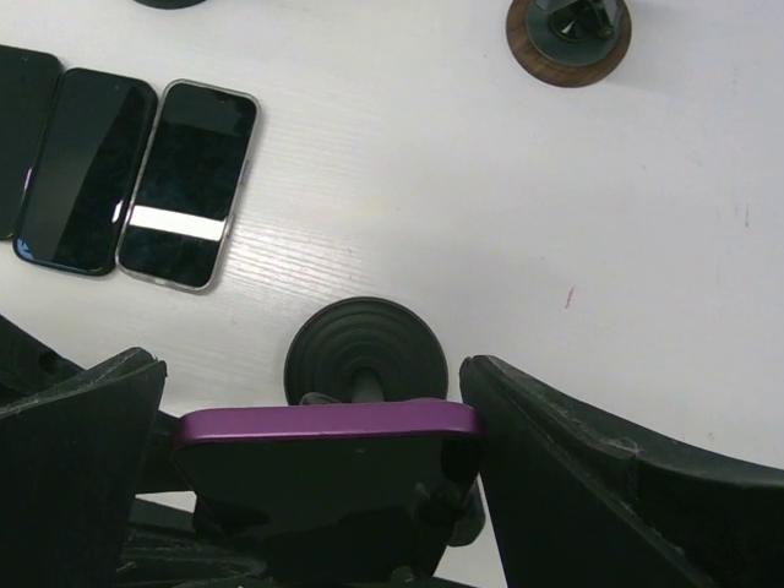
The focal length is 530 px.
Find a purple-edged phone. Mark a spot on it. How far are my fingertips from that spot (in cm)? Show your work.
Where the fingertips would meet: at (309, 356), depth: about 14.9 cm
Purple-edged phone: at (320, 480), depth: about 12.1 cm
Ahead = object depth - fingertip depth = 12.1 - 14.9 = -2.8 cm
Right of the fingertips: about 0.3 cm
Down from the fingertips: about 2.5 cm
Distance = sqrt(ahead^2 + right^2 + down^2) = sqrt((-2.8)^2 + 0.3^2 + 2.5^2) = 3.8 cm
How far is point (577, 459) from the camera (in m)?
0.082
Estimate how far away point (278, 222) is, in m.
0.392
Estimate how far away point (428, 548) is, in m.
0.152
